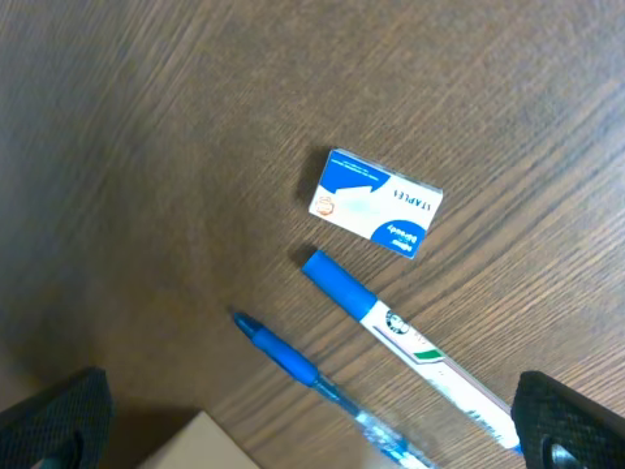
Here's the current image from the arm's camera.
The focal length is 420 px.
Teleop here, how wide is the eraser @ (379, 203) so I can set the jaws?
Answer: 3.1 centimetres
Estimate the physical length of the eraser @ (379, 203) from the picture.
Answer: 5.1 centimetres
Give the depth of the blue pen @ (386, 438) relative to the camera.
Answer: 22.6 centimetres
